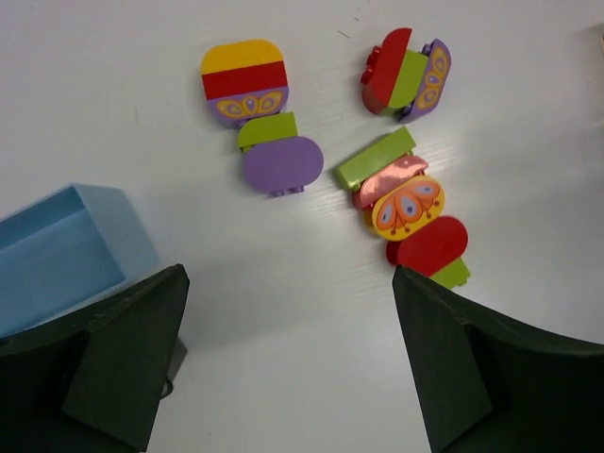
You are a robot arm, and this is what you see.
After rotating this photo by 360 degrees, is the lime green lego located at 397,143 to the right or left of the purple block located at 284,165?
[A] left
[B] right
B
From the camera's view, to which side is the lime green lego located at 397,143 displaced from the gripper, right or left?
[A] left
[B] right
B
